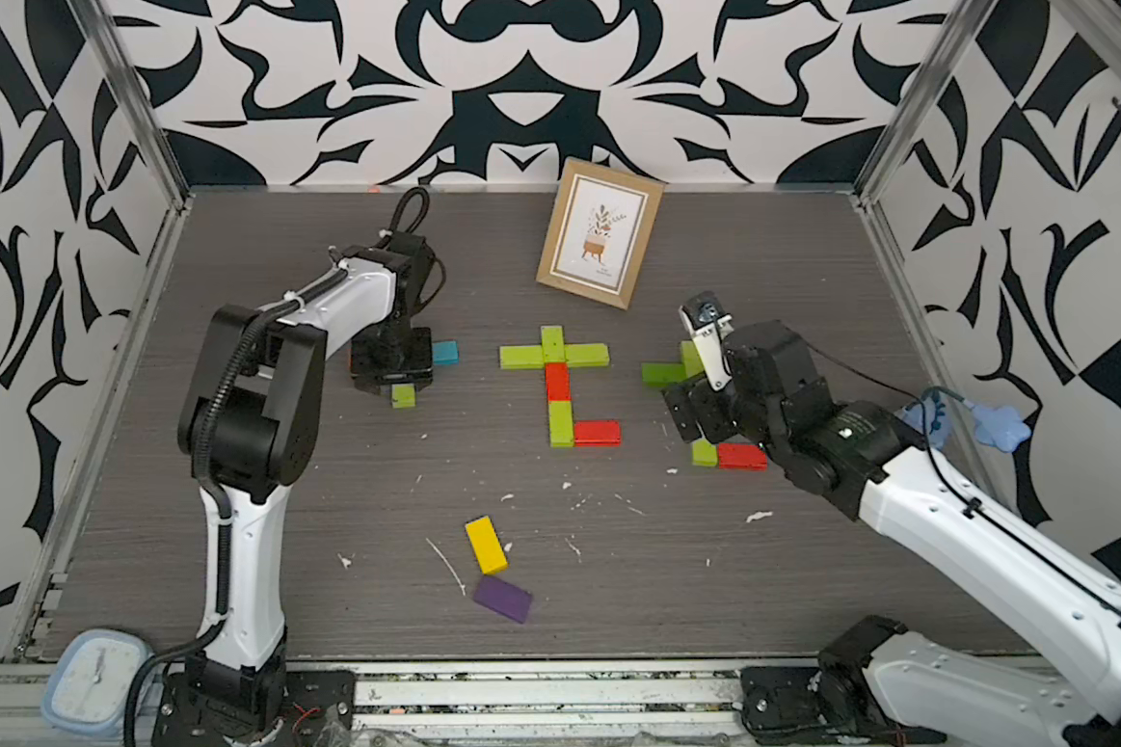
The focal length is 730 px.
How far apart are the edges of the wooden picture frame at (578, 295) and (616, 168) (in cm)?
19.5
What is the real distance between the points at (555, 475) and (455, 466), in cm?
12.8
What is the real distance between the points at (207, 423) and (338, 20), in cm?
66.4
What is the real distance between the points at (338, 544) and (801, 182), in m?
0.956
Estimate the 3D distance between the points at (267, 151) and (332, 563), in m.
0.674
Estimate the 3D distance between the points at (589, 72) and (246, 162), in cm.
58.6
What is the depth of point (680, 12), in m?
1.027
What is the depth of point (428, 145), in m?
1.204
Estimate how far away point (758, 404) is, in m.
0.630
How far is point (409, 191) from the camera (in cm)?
91.7
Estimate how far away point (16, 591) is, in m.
0.867
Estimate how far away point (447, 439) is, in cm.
95.1
